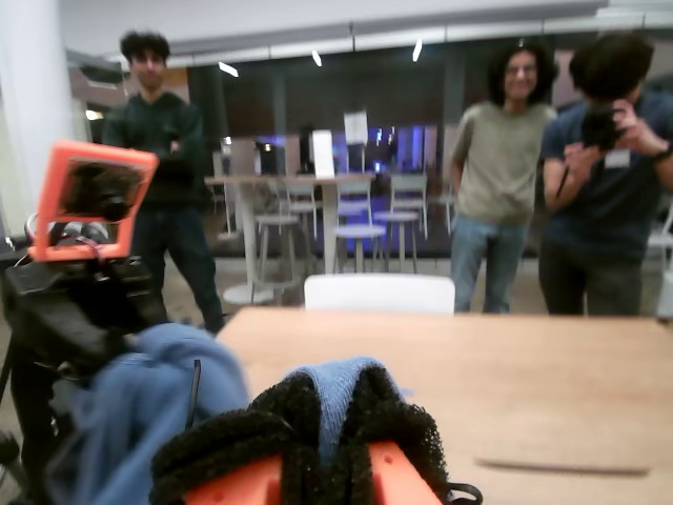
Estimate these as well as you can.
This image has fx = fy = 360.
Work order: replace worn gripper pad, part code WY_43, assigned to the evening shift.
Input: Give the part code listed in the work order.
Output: WY_43
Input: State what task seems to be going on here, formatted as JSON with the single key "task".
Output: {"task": "gripping a piece of blue and black fabric above a table"}
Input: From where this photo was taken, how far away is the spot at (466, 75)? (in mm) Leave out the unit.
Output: 3400
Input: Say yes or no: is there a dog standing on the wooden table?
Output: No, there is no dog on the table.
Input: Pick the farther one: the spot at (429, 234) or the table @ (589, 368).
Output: spot at (429, 234)
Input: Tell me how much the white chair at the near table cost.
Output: The photo can't show what the chair cost, so I can't tell.
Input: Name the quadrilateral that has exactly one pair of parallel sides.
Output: A trapezoid (trapezium)
